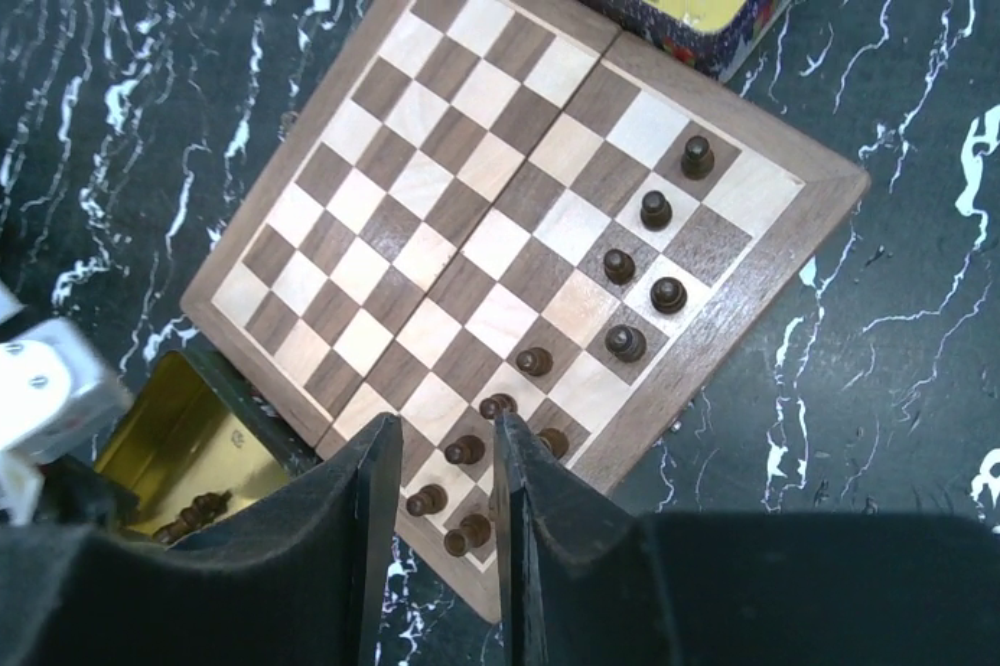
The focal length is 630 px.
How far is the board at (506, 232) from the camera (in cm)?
34.2
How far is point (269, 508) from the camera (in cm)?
8.9
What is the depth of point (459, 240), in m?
0.346
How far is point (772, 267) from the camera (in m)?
0.292
